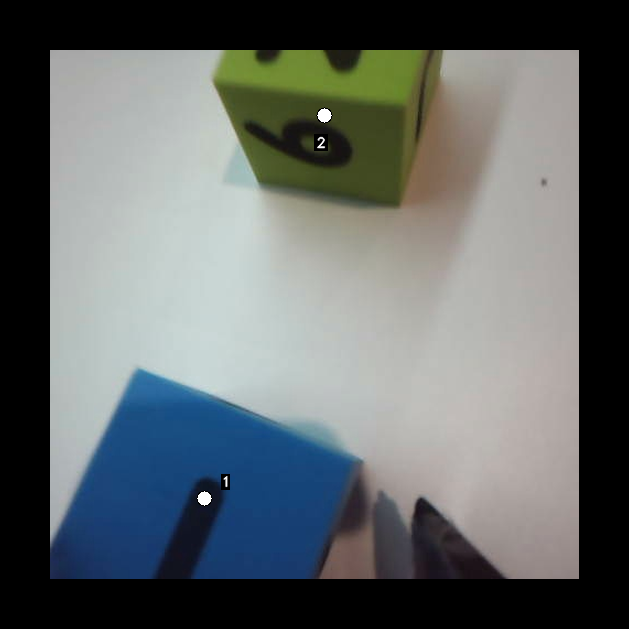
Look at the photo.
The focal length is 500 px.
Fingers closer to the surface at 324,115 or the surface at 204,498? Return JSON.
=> {"answer": "surface at 204,498"}
